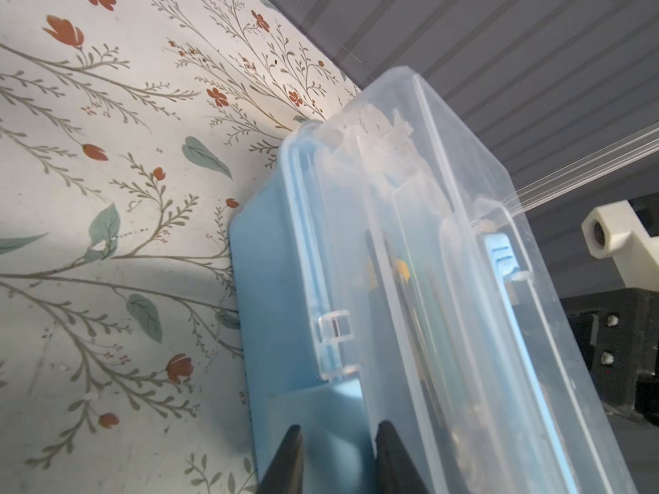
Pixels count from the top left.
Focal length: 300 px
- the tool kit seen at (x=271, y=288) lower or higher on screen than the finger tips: higher
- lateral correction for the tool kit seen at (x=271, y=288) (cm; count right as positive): -3.1
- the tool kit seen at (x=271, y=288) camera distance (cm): 14.5
